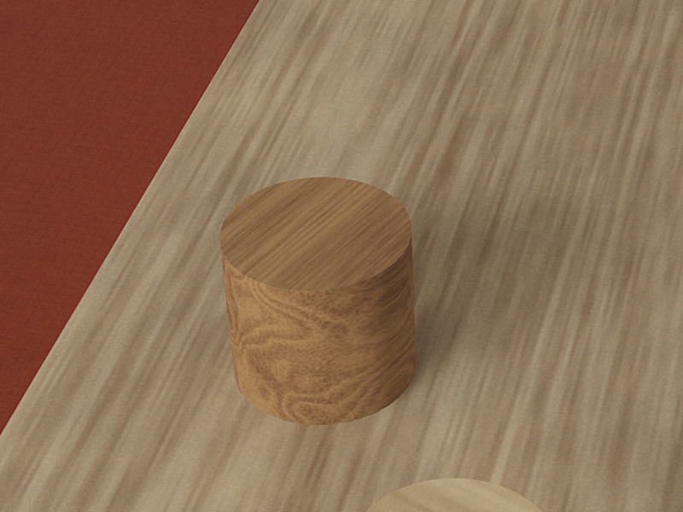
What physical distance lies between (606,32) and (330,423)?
218 millimetres

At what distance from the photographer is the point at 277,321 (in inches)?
20.32

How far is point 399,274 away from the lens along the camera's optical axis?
1.705 ft

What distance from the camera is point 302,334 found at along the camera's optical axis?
51.7cm

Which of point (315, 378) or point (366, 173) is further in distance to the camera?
point (366, 173)

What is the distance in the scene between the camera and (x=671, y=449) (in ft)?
1.71

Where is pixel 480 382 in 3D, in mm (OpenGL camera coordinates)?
(38, -34, -545)

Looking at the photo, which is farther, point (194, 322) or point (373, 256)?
point (194, 322)

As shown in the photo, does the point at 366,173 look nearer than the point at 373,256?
No

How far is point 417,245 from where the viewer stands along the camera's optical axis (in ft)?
1.96

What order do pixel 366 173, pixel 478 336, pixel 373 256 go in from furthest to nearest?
pixel 366 173, pixel 478 336, pixel 373 256

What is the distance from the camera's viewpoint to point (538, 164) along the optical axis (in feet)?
2.06

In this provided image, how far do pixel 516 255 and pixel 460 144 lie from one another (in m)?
0.06

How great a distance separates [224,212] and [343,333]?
0.361ft

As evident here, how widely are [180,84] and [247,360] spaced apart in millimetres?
1554

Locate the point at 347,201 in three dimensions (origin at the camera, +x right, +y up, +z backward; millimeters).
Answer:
(1, 15, -538)

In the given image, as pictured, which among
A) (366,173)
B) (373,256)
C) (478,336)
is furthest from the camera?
(366,173)

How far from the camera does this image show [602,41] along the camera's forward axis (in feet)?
2.25

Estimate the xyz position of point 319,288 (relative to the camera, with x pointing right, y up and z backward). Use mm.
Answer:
(-6, -8, -508)

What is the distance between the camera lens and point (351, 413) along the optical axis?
0.53 metres

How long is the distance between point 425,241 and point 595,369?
76 millimetres

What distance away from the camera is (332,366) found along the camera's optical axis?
52.3 cm

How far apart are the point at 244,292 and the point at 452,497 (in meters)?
0.15
